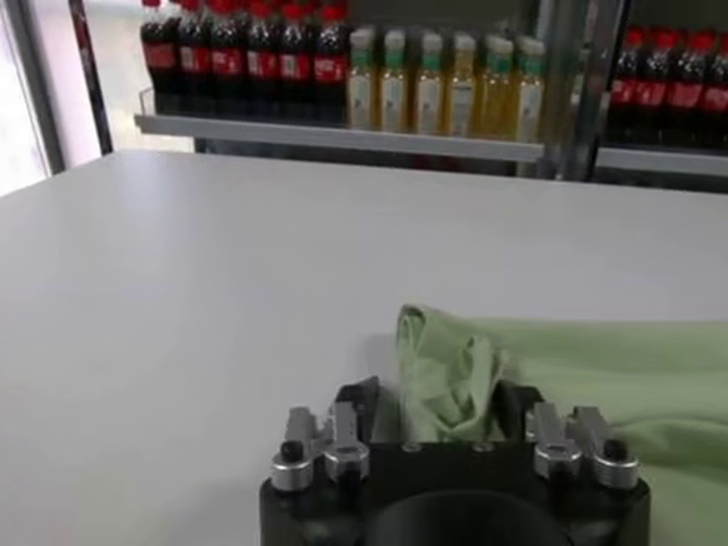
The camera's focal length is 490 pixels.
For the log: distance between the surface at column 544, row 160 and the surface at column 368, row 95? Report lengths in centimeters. 40.5 centimeters
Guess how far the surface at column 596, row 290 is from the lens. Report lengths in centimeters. 33.9 centimeters
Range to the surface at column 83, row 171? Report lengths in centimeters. 51.3 centimeters
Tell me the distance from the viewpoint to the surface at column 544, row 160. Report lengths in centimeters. 103.4 centimeters
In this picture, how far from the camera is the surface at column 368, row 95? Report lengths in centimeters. 104.8 centimeters
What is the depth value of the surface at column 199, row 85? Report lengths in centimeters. 108.3 centimeters
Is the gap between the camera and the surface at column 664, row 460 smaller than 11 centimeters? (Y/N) N
